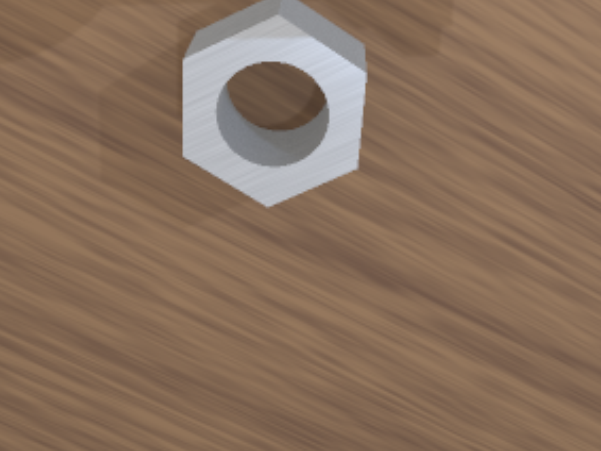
Please tell me the depth of the nut seen at column 258, row 147 as seen from the camera. Answer in a sentence.
Answer:
The nut seen at column 258, row 147 sits 211mm from the camera.
Give me the depth of pixel column 529, row 364. Answer in a sentence.
Answer:
Looking through the camera, pixel column 529, row 364 is about 251mm away.
What's the depth of pixel column 559, row 405 in this frame? Answer in a sentence.
Answer:
The image puts pixel column 559, row 405 at a depth of 258mm.
Can you tell if pixel column 241, row 196 is more than 400mm away from the camera?
Answer:
No.
Let me know the depth of pixel column 52, row 109. Answer in a sentence.
Answer:
The estimated depth of pixel column 52, row 109 from the camera is 221mm.
Pixel column 425, row 209 — depth? Answer in a sentence.
Answer:
Pixel column 425, row 209 is at a depth of 230mm.
